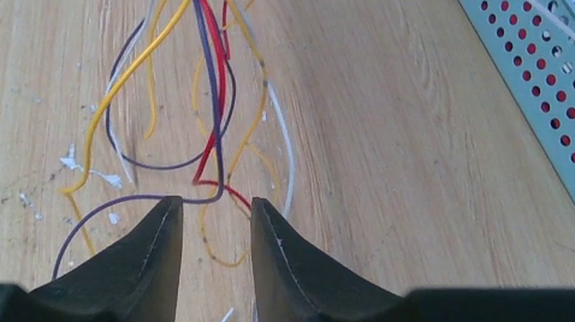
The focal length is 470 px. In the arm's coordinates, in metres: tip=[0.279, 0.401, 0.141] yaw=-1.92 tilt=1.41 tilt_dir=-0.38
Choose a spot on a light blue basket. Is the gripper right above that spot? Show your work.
Light blue basket: at (559, 88)
Where the gripper would land: (174, 301)
Error right in the picture: about 0.274 m
Error up in the picture: about 0.157 m
Picture right, in the arm's axes = (cos(yaw), sin(yaw)) = (cos(-1.92), sin(-1.92)) = (-0.342, -0.940)
Picture up, in the arm's axes = (-sin(yaw), cos(yaw)) = (0.940, -0.342)
Move = error right * picture right + error up * picture up = 0.274 * (-0.342, -0.940) + 0.157 * (0.940, -0.342) = (0.054, -0.311) m
New position = tip + move = (0.279, 0.401) + (0.054, -0.311) = (0.333, 0.090) m
Length of the move = sqrt(0.054^2 + (-0.311)^2) = 0.316 m
Lined up (within 0.02 m)? 0.316 >= 0.02, so no
